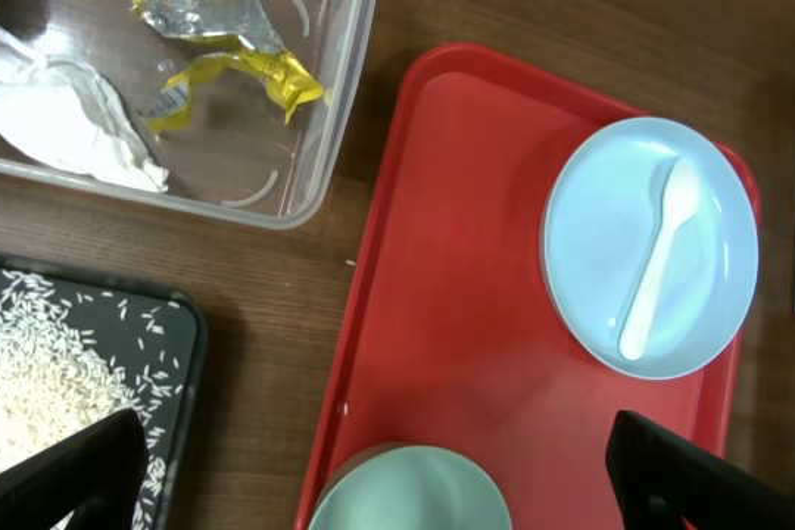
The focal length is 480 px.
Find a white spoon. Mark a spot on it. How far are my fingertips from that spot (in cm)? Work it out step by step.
Where the fingertips would meet: pixel (375, 435), depth ≈ 9.5 cm
White spoon: pixel (682, 189), depth ≈ 35.5 cm
Forward = object depth − fingertip depth = 35.5 − 9.5 = 26.0 cm
Right of the fingertips ≈ 22.7 cm
Down from the fingertips ≈ -9.2 cm
Straight-line distance = √(forward² + right² + down²) = √(26.0² + 22.7² + (-9.2)²) = 35.7 cm
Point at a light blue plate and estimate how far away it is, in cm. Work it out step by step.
Location: (604, 206)
Opposite edges: (649, 118), (649, 377)
Span in pixels = 377 − 118 = 259 px
True span ≈ 18.5 cm
Depth = focal length × true span ÷ span in pixels = 480 × 18.5 ÷ 259 = 34.3 cm
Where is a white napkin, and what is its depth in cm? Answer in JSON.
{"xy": [34, 96], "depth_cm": 23.8}
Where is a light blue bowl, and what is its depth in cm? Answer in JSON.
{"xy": [417, 488], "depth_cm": 29.5}
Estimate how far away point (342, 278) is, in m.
0.301
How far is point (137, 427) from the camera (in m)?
0.093
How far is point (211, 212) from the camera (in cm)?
27.3
